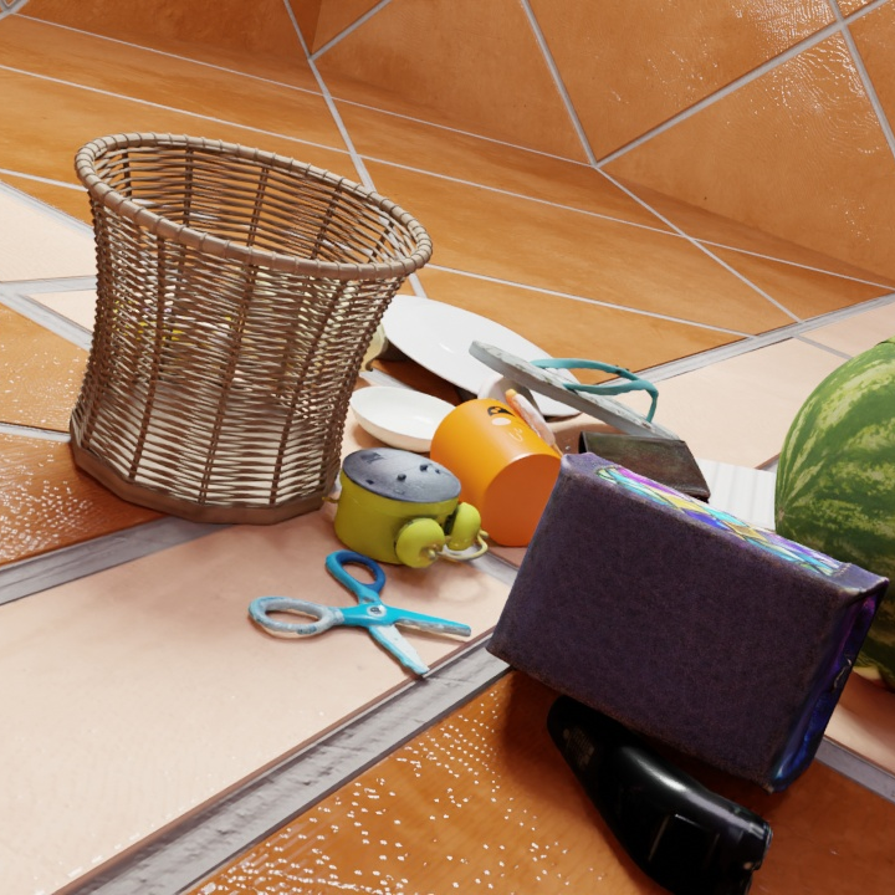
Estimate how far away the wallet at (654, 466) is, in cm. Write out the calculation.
Edge pixels: (578, 436), (708, 488)
Real span parallel to the image plane ≈ 12.0 cm
Apparent span = sqrt((708 - 578)^2 + (488 - 436)^2) = 140 px
Focal length ≈ 1140 px
Depth = focal length * real span / apparent span = 1140 * 12.0 / 140 = 97.7 cm
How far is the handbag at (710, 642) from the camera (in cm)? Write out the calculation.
Edge pixels: (524, 556), (842, 691)
Real span parallel to the image plane ≈ 20.6 cm
Apparent span = sqrt((842 - 524)^2 + (691 - 556)^2) = 345 px
Depth = focal length * real span / apparent span = 1140 * 20.6 / 345 = 68.1 cm
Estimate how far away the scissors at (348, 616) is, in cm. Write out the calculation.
Edge pixels: (249, 615), (430, 670)
Real span parallel to the image plane ≈ 11.6 cm
Apparent span = sqrt((430 - 249)^2 + (670 - 615)^2) = 189 px
Depth = focal length * real span / apparent span = 1140 * 11.6 / 189 = 70.0 cm
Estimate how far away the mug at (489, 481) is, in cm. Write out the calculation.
Edge pixels: (440, 421), (542, 513)
Real span parallel to the image plane ≈ 10.5 cm
Apparent span = sqrt((542 - 440)^2 + (513 - 421)^2) = 137 px
Depth = focal length * real span / apparent span = 1140 * 10.5 / 137 = 87.4 cm
